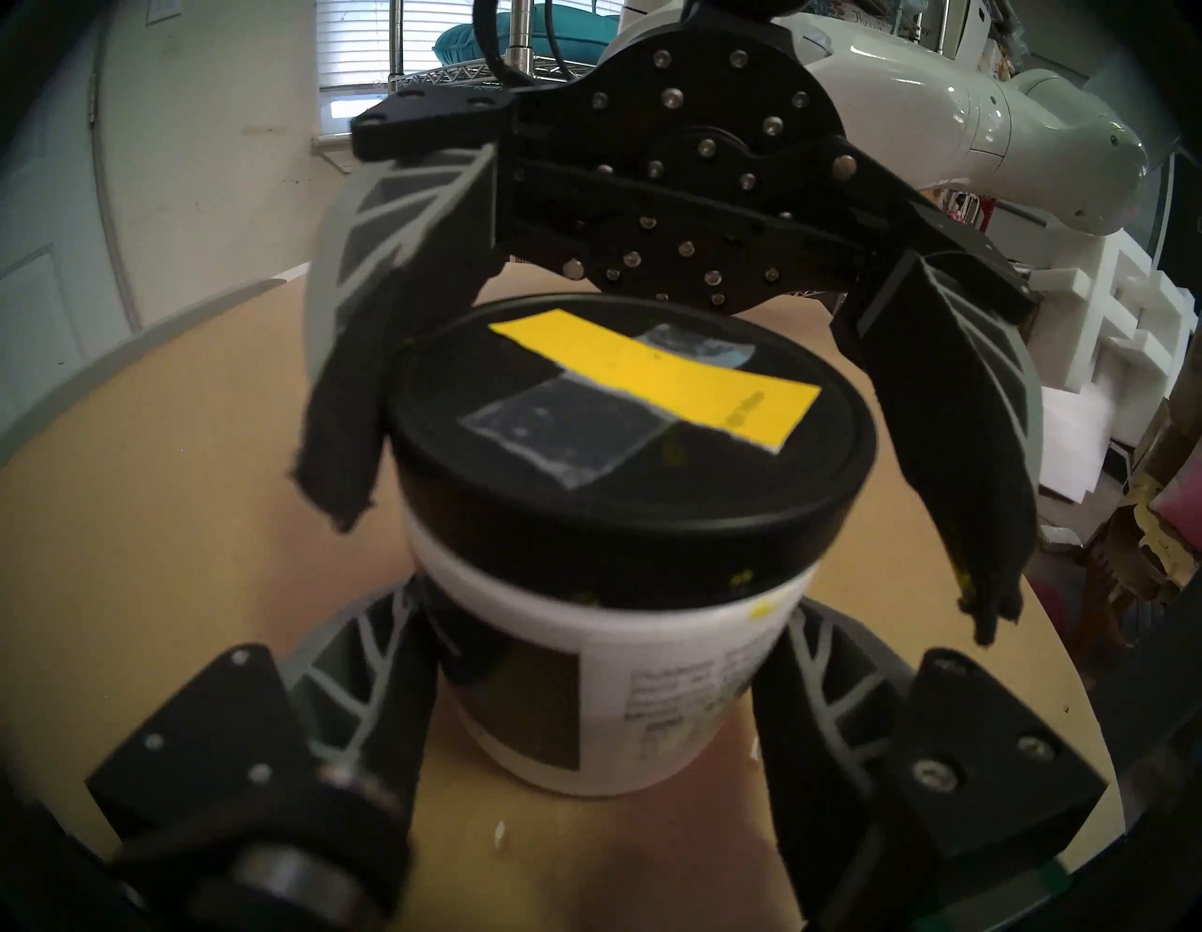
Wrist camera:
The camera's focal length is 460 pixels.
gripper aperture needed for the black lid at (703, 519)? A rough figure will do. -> 6 centimeters.
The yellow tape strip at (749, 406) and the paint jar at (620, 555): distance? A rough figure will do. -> 3 centimeters.
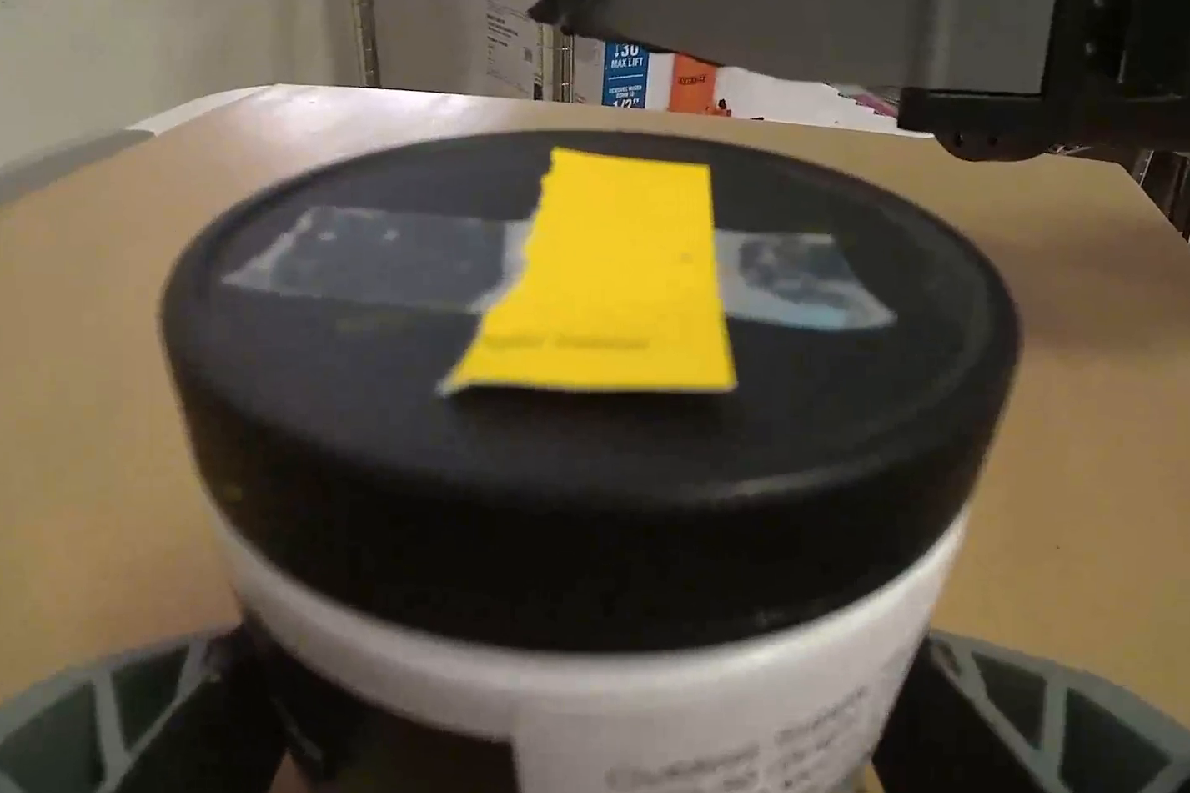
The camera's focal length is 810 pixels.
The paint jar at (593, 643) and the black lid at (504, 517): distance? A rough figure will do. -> 1 centimeter.
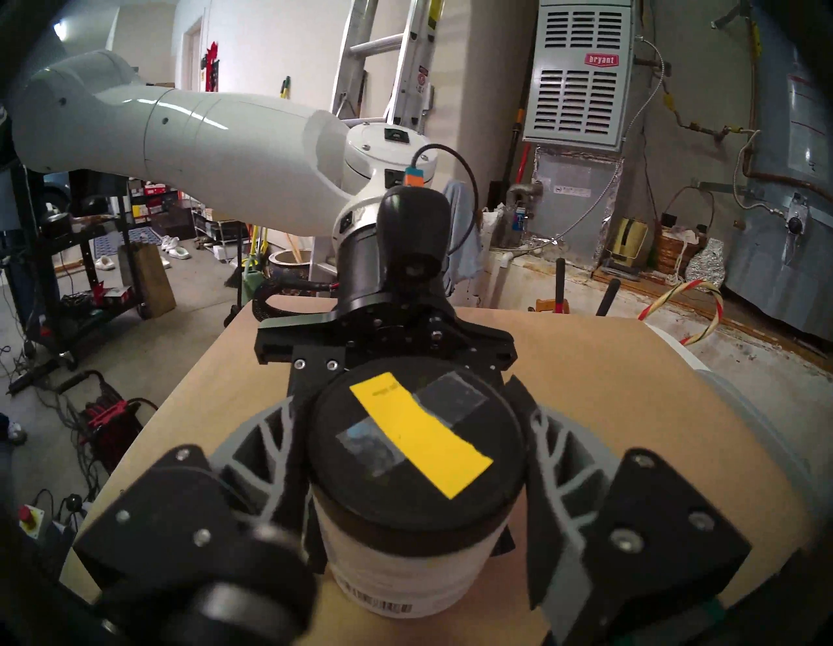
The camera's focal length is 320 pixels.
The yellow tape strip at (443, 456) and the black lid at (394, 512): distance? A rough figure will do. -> 2 centimeters.
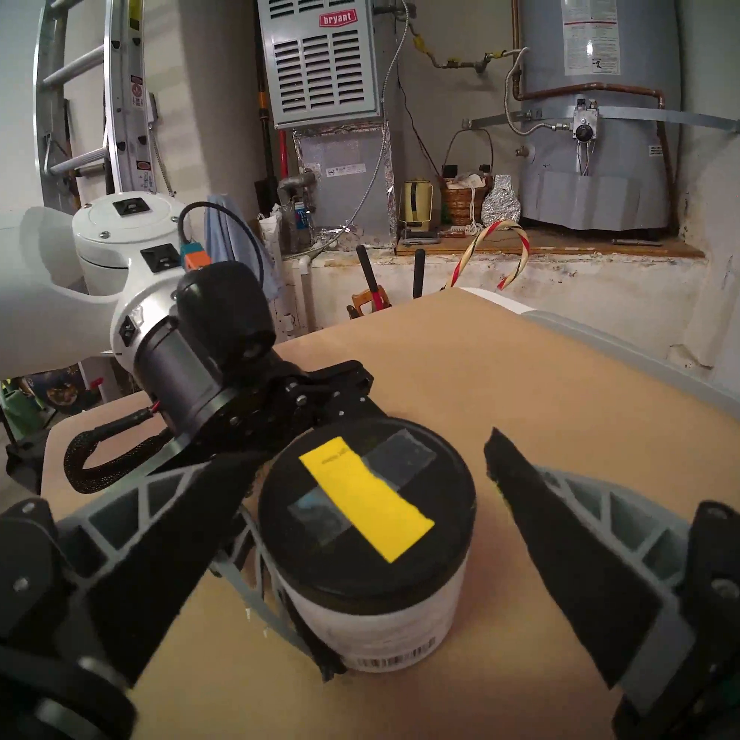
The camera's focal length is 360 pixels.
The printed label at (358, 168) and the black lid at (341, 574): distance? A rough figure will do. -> 143 centimeters.
